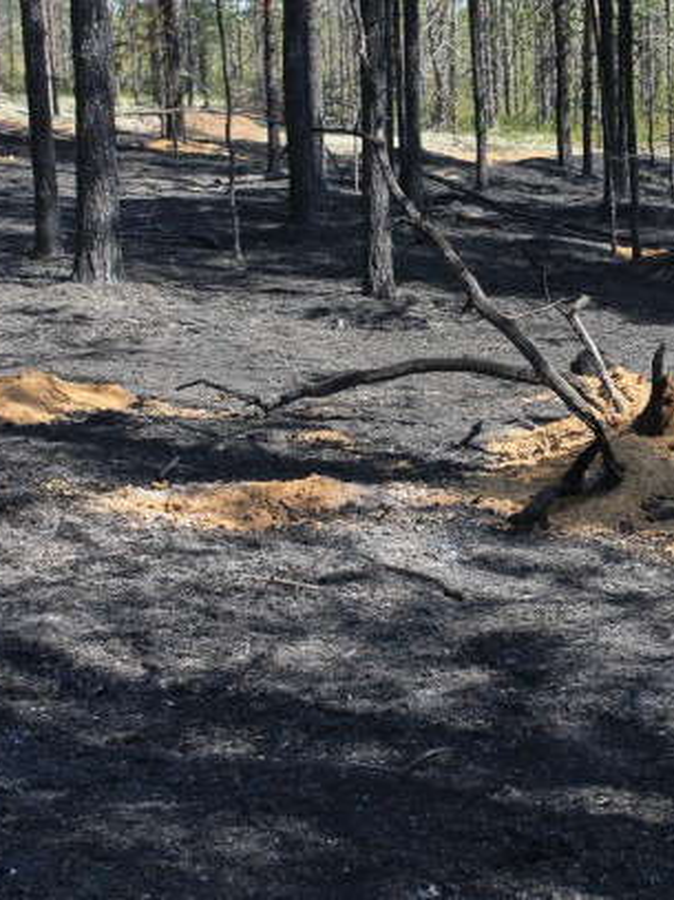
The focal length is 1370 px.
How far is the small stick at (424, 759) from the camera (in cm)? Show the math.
Endpoints: (397, 771), (447, 746)
Physical size ≈ 20.2 cm
Apparent size = √((447 − 397)² + (771 − 746)²) = 56 px
Distance = focal length × physical size / apparent size = 1370 × 20.2 / 56 = 494.2 cm
